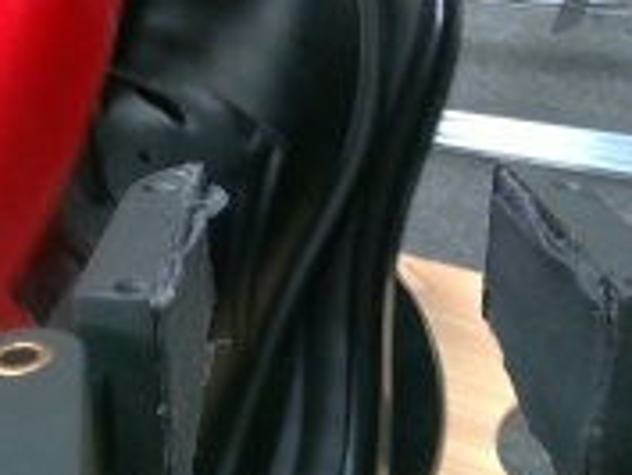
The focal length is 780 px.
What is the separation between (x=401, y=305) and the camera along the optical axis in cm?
43.3

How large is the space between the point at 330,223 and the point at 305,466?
8.4 cm

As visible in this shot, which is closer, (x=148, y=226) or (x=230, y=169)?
(x=148, y=226)

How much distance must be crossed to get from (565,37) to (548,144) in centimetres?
28.2

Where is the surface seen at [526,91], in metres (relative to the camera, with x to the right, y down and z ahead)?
(0.386, -0.270, 1.424)

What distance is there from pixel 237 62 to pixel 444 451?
237 millimetres

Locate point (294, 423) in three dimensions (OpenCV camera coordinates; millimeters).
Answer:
(-8, 64, 275)

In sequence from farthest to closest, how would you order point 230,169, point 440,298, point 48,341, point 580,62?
point 580,62
point 440,298
point 230,169
point 48,341

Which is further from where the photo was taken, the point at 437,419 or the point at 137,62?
the point at 437,419

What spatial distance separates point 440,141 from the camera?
4.595ft

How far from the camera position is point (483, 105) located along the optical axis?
1.431 meters

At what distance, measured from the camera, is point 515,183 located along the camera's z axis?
10.2cm

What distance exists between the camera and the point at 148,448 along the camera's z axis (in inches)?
3.09

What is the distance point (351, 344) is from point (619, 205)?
1.061 metres

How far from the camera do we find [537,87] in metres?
1.421

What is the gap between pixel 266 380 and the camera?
0.854ft

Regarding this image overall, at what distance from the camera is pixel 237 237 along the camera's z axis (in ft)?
0.775

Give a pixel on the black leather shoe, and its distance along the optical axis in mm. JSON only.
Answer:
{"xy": [255, 41], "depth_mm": 247}
